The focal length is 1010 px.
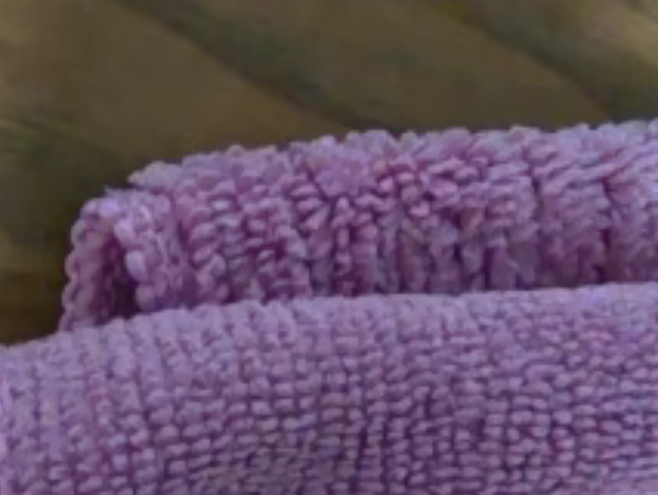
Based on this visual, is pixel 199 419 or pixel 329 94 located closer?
pixel 199 419

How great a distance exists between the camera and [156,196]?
0.089 meters

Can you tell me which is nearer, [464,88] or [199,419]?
[199,419]

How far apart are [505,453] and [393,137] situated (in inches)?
1.31

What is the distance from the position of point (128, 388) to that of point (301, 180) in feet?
0.090

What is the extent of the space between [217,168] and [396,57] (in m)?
0.023

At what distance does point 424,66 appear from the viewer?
4.14 inches

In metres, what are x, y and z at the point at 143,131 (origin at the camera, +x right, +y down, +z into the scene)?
(-0.017, -0.011, 0.092)

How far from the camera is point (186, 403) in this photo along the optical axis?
0.077m

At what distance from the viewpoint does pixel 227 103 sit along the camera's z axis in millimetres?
96

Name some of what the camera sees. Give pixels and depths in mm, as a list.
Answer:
- cloth [588, 468]: 93 mm

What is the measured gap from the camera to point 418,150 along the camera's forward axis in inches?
3.89

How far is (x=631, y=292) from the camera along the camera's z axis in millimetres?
100

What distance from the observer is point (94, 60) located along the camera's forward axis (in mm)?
90

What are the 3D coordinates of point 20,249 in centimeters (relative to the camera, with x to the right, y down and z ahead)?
(-2.8, 0.0, 8.8)

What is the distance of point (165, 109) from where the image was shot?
0.093 metres
